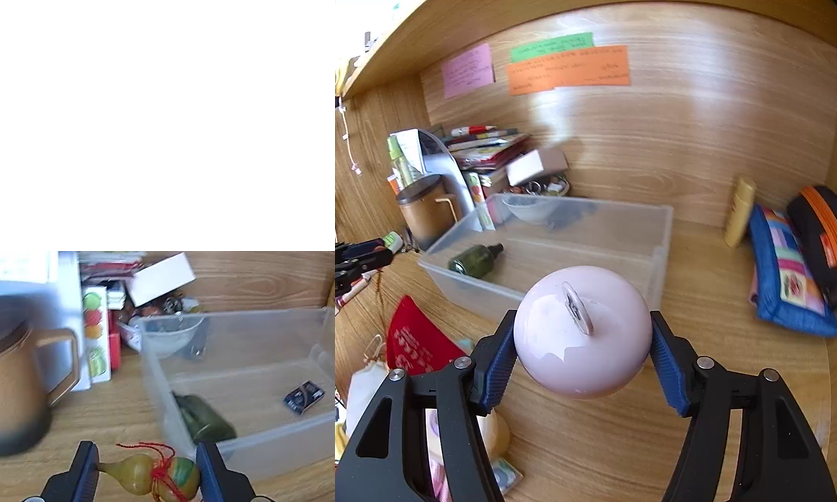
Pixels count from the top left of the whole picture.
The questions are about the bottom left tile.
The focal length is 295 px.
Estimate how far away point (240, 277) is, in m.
0.40
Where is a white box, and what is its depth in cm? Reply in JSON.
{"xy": [161, 278], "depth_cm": 30.6}
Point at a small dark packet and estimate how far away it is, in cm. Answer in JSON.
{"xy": [305, 397], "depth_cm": 29.2}
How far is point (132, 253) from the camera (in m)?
0.26
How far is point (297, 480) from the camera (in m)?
0.23
